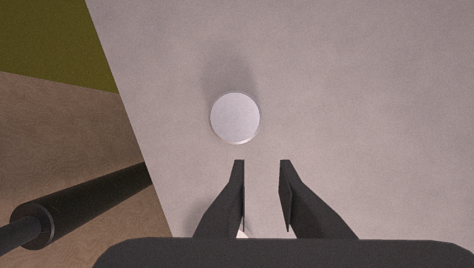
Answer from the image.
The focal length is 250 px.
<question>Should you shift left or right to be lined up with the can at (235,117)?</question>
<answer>left</answer>
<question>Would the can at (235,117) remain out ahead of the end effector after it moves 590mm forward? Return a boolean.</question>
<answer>false</answer>
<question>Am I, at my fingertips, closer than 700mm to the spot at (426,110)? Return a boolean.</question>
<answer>true</answer>
